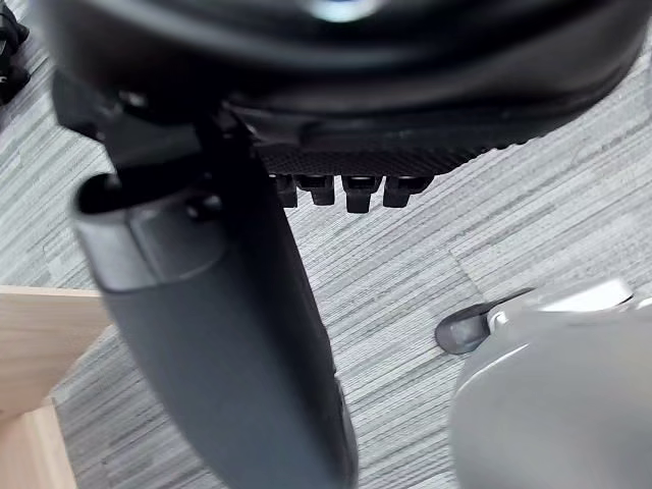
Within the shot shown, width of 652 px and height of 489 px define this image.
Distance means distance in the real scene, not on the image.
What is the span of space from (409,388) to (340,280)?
241 millimetres

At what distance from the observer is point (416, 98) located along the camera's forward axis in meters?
0.05

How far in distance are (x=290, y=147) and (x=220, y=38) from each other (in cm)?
2.5

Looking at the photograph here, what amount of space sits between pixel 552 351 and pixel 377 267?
1.361 ft

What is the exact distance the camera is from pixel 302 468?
2.86 inches

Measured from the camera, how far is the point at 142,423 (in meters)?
0.75

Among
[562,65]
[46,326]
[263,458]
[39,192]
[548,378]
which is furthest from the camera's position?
[39,192]

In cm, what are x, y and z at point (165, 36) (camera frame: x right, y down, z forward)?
(-2.3, -2.9, 4.3)

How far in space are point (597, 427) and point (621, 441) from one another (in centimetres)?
1.2

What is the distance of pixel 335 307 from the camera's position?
636mm

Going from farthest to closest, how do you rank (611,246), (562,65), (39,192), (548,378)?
(39,192) → (611,246) → (548,378) → (562,65)

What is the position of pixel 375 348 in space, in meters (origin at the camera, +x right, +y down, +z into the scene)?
(0.085, 0.201, 0.604)

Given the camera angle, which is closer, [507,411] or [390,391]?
[507,411]

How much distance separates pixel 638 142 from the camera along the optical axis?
503 millimetres

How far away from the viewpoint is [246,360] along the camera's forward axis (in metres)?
0.06

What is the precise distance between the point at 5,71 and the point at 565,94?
161.4 cm

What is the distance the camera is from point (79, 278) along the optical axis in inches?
33.89

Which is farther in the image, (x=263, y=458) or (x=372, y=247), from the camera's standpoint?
(x=372, y=247)

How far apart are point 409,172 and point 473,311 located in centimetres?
52.3

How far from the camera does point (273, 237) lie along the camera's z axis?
0.06m

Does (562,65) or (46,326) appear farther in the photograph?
(46,326)

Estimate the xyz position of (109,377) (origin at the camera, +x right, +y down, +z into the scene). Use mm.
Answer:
(-579, 341, 799)

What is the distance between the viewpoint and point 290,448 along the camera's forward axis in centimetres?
6.9
